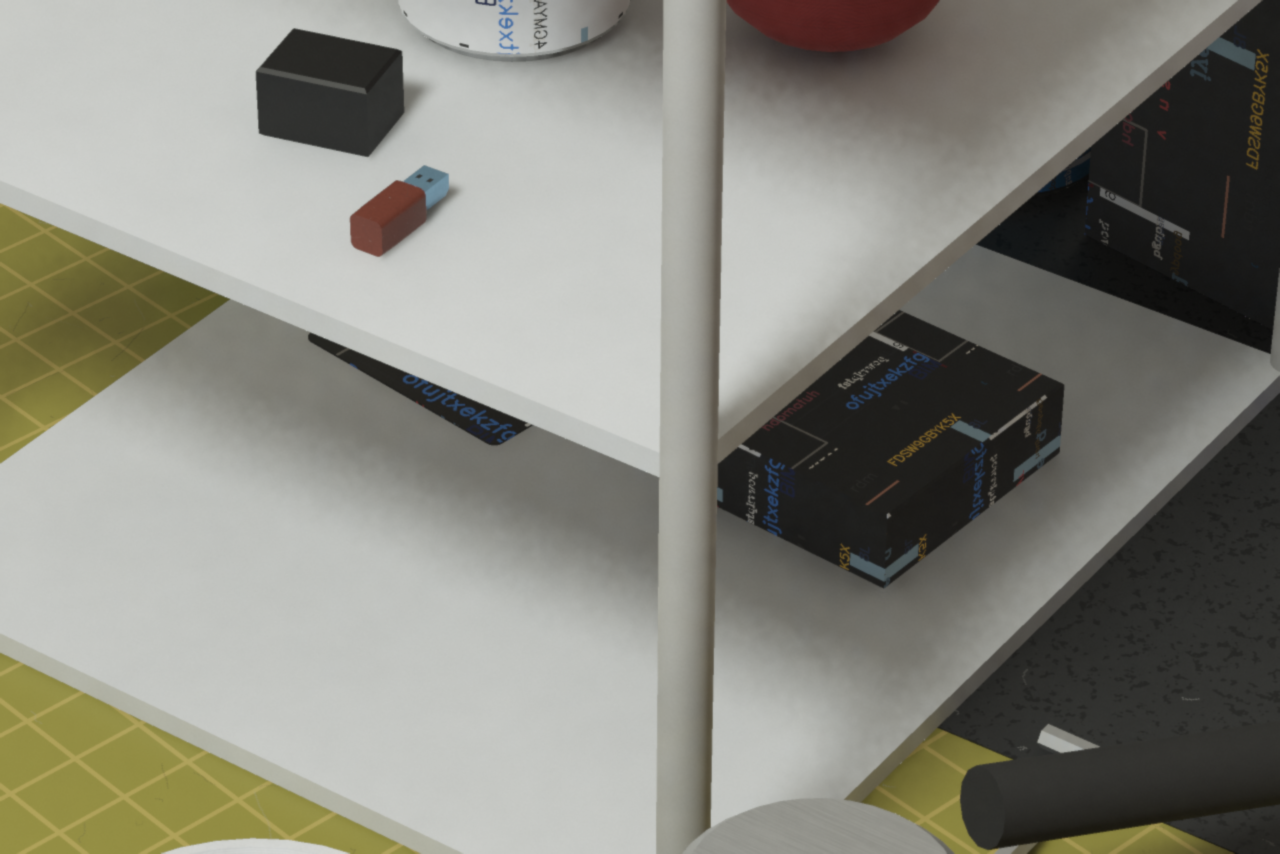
### Which is closer: the box at column 894, row 449, point column 667, row 9?
point column 667, row 9

### What's the camera's distance to point column 324, row 666, in cm? Number only.
129

### Estimate how far from the lens the plug at column 397, row 211 is. [cm] Number only.
117

### Can you tell how far point column 347, row 363 is from the camera, in cm? Number only.
142

### What's the range from the camera to point column 517, row 790, in cm? Number only.
125

### How far away does point column 346, row 668 sit from the point where this was shot, in cm? Number only.
129

### So how far away from us is point column 18, row 460 in this picture, in cm? Number only.
137

### Give the depth of the block at column 330, row 92 relative to the camera. [cm] Number only.
120

